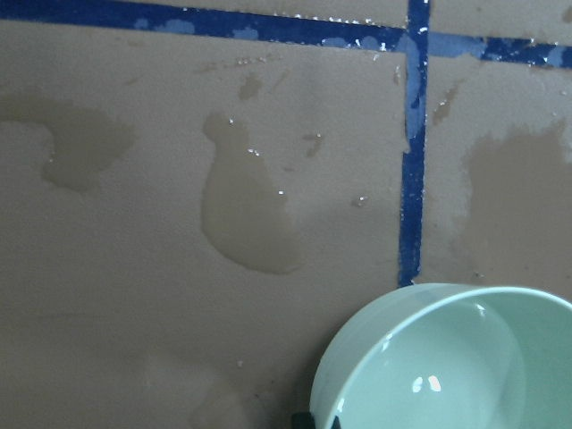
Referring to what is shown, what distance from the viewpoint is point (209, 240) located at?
0.16m

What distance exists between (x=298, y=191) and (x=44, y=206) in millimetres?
94

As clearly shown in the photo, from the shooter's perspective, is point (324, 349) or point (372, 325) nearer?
point (372, 325)

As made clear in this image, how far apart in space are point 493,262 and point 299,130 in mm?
106

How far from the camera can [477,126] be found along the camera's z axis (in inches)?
7.06

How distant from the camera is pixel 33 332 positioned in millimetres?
152

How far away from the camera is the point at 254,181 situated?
0.16 m

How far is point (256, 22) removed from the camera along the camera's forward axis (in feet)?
0.52

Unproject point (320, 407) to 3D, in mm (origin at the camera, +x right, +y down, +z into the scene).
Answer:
(12, 66, 145)

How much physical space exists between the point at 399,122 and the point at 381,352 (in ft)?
0.32

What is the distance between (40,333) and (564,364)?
0.20m

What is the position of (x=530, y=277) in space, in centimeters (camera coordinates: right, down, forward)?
(11.3, 2.8, 19.2)

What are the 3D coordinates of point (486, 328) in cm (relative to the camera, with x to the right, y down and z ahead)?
(8.7, 4.8, 18.0)

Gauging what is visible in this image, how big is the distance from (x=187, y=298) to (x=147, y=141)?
6.2cm

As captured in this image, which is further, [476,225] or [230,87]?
[476,225]

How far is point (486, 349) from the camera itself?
0.18 meters

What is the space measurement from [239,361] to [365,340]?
0.176ft

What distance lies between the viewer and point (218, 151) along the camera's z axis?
159 mm

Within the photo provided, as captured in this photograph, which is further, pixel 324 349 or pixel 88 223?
pixel 324 349

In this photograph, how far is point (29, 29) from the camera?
143mm

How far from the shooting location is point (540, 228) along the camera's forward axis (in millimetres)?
190
